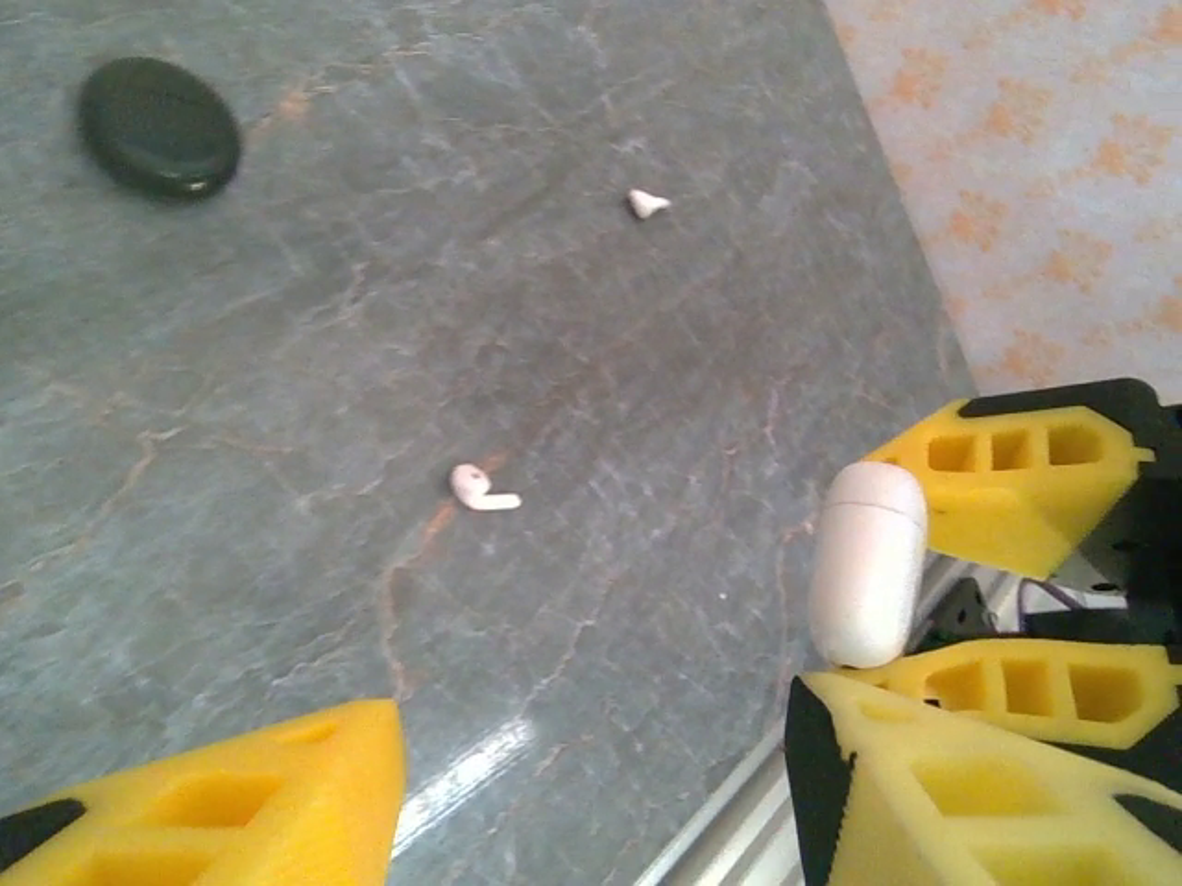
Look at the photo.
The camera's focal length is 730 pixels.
(1) To get the white capsule case at [872, 526] more centred, should the arm rotate the camera a bit left?
Solution: no
(2) With col = int(2 * x / width), which index would the white capsule case at [872, 526] get, column 0 or column 1?
Solution: column 1
